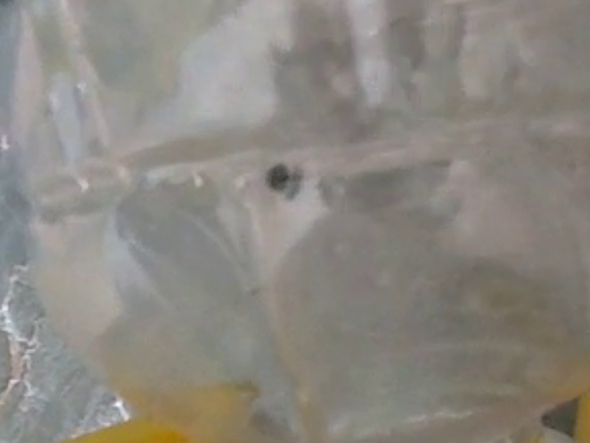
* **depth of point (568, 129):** 0.070 meters.
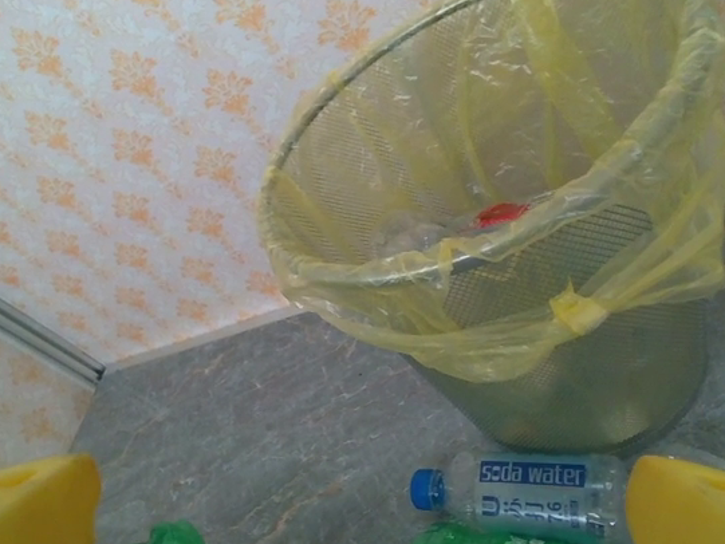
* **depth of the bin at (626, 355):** 0.304 meters.
